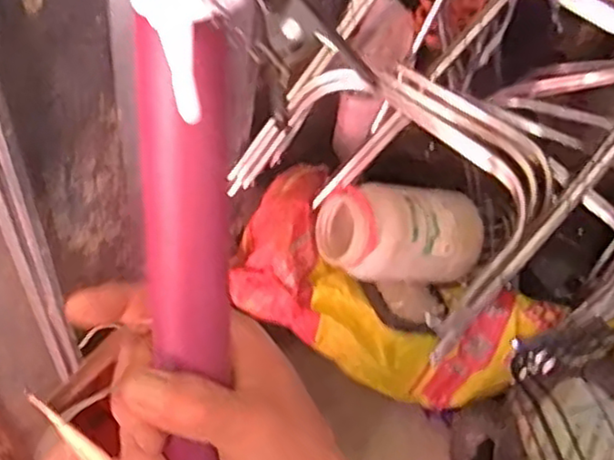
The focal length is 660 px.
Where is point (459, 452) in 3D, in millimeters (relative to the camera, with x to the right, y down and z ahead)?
(298, 465, 1474)

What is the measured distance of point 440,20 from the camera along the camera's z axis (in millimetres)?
1419

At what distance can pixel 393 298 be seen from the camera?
1322 mm

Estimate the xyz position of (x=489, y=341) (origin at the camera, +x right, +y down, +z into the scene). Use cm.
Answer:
(33.3, 21.9, 139.4)

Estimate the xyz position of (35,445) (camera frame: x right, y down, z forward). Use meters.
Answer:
(-0.591, 0.474, 1.347)

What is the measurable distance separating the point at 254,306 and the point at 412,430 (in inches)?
21.84

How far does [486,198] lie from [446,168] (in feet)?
1.24

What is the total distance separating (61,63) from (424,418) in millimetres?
1165

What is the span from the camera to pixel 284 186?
1.42 m

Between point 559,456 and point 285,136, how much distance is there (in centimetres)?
74.6

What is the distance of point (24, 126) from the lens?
0.83m

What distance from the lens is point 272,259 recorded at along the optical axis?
1.28 metres

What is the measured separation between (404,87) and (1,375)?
90.0 centimetres

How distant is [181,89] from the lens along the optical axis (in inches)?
8.72

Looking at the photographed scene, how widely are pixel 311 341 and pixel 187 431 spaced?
1.09 metres

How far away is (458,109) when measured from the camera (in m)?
1.30

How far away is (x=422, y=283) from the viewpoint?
1.33m

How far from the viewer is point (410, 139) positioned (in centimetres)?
191.6
